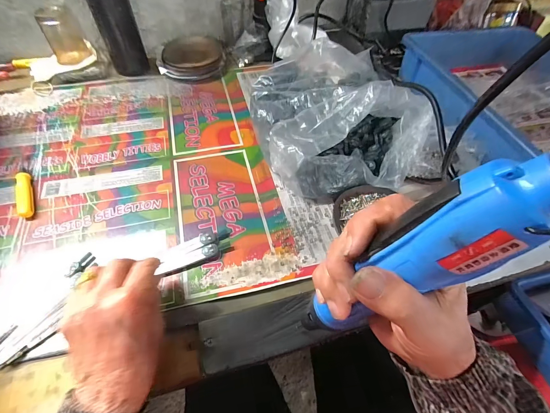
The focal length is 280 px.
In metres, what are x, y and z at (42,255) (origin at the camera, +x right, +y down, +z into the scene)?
(-0.267, 0.056, 0.326)

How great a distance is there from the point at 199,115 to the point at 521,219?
1.576 ft

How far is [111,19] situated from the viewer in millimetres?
484

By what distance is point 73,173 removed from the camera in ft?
1.324

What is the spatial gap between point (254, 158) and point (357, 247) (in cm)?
30.7

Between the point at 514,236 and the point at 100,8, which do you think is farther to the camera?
the point at 100,8

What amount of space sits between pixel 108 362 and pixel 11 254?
22.8cm

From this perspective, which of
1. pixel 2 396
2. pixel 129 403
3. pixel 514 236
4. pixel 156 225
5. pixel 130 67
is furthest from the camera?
pixel 130 67

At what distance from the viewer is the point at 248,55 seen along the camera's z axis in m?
0.591

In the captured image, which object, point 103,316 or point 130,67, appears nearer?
point 103,316

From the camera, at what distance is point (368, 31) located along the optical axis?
619 millimetres

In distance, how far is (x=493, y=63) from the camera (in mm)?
637

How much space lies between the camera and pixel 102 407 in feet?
0.646

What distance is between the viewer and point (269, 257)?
13.33 inches

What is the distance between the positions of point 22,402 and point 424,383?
0.329m

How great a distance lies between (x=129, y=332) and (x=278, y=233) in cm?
19.6

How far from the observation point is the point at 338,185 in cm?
37.7

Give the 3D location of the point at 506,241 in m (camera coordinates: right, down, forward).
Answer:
(0.083, 0.013, 0.102)

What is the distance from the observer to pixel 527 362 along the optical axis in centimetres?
44.3

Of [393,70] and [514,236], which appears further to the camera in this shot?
[393,70]

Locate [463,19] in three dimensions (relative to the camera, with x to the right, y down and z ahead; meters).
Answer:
(0.412, -0.407, 0.619)

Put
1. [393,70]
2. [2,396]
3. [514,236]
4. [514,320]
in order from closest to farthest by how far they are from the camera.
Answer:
[514,236]
[2,396]
[514,320]
[393,70]

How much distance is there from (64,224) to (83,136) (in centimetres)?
16.6
